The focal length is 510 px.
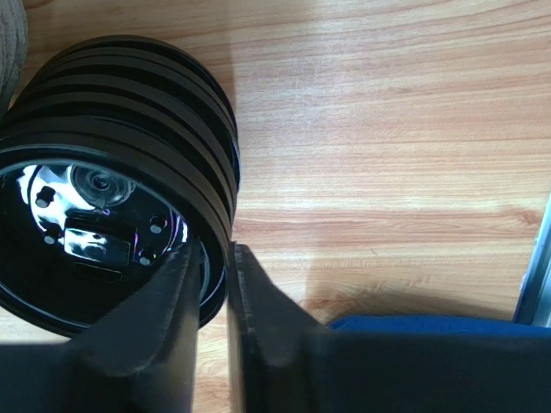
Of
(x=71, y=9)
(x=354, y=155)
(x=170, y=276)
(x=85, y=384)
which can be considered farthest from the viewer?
(x=354, y=155)

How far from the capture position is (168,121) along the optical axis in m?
0.147

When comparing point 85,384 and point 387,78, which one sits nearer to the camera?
point 85,384

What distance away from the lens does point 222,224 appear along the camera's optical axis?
0.495 ft

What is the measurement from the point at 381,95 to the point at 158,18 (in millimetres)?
96

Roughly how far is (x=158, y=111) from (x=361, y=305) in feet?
0.595

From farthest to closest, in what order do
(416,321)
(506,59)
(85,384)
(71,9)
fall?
(416,321) → (506,59) → (71,9) → (85,384)

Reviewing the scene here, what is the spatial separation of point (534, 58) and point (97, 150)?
175 mm

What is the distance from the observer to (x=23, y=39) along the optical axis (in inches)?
6.54

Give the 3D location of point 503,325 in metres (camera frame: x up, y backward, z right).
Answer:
(-0.063, -0.288, 0.120)

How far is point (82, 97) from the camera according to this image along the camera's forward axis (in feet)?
0.459

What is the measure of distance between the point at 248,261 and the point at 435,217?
0.509 feet

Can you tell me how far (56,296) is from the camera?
0.175 meters

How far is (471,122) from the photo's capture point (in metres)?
0.226

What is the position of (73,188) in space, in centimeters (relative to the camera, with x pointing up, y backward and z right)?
(0.6, -16.3, -6.8)

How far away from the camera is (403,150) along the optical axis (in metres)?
0.232

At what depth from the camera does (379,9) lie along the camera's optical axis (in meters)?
0.196

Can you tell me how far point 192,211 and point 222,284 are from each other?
0.031 meters

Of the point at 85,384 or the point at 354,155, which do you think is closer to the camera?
the point at 85,384

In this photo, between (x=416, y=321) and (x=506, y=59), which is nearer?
(x=506, y=59)

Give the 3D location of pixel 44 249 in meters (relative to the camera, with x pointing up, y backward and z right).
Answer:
(-0.016, -0.174, -0.083)

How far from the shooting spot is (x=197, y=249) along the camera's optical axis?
146 mm

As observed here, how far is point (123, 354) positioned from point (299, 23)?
6.36 inches
